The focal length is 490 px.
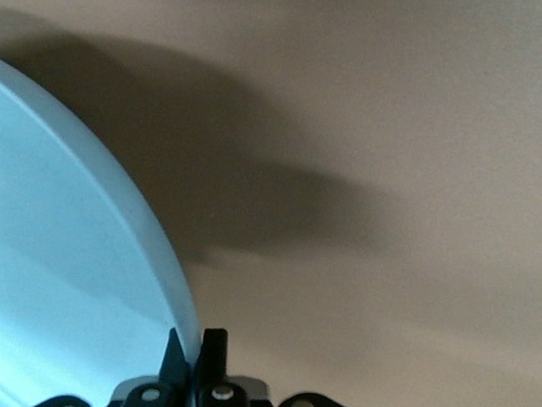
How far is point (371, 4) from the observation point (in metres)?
0.143

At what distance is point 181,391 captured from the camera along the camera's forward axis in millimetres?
128

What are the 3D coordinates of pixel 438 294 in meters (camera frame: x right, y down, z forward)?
(0.065, 0.035, 0.196)

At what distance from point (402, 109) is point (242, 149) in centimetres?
5.8

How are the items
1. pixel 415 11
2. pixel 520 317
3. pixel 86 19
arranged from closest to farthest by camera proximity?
pixel 415 11 < pixel 86 19 < pixel 520 317

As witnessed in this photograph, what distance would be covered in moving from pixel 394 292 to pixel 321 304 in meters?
0.031

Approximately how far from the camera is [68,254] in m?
0.175

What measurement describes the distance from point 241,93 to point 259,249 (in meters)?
0.068

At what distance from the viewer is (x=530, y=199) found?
0.548 ft

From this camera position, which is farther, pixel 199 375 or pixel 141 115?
pixel 141 115

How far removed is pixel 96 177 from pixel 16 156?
0.168ft

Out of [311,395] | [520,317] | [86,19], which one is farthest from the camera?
[520,317]

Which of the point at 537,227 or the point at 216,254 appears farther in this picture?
the point at 216,254

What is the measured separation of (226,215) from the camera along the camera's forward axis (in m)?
0.198

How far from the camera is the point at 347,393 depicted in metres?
0.240

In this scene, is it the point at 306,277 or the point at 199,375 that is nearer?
the point at 199,375

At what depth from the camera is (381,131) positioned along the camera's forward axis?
16.5 cm

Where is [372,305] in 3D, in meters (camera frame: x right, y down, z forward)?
(0.042, 0.042, 0.207)

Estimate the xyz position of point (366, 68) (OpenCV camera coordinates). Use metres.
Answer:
(0.030, -0.043, 0.154)

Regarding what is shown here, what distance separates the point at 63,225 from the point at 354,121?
10.9 centimetres

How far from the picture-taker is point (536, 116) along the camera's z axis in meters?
0.152

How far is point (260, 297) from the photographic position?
218 millimetres

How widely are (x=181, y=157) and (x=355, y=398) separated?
5.72 inches
